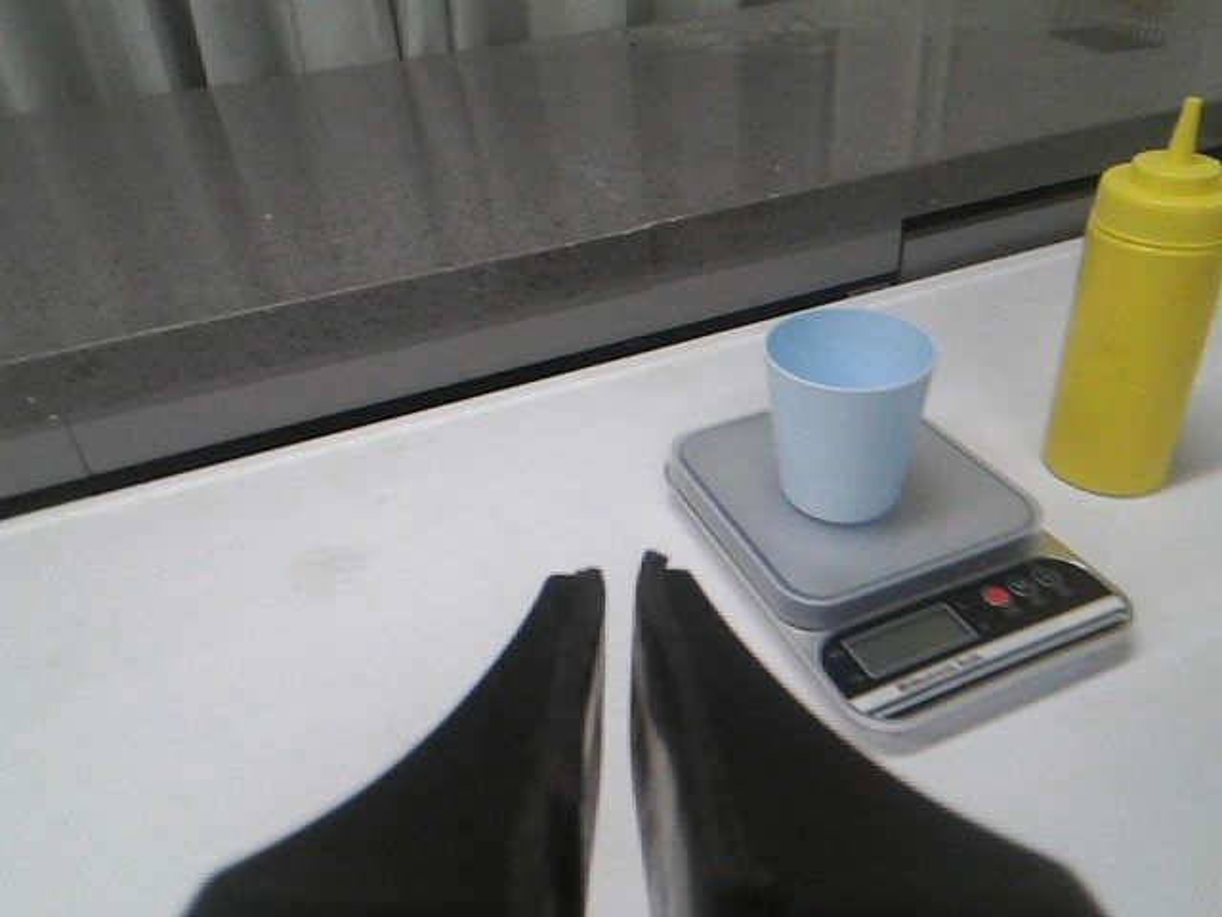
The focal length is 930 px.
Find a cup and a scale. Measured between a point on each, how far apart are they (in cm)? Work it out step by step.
Cup: at (850, 371), depth ≈ 45.2 cm
Scale: at (940, 606), depth ≈ 41.9 cm
Difference across the image ≈ 11.1 cm
Depth difference = 45.2 − 41.9 = 3.3 cm
Straight-line distance = √(difference across the image² + depth difference²) = √(11.1² + 3.3²) = 11.6 cm
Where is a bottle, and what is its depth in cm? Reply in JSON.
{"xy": [1152, 256], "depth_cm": 43.9}
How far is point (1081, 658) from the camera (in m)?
0.413
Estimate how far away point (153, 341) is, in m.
0.538
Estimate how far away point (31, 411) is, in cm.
53.3
